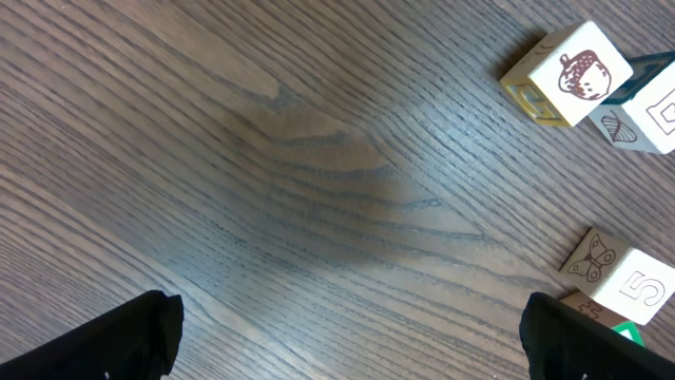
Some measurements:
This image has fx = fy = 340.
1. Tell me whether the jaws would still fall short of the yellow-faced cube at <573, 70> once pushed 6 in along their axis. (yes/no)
No.
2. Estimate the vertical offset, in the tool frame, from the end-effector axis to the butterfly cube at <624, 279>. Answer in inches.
Down: 1.4 in.
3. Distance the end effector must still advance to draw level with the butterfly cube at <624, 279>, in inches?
2.1 in.
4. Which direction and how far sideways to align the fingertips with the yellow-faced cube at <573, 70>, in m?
Right: 0.095 m.
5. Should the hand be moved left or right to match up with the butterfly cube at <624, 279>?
Right.
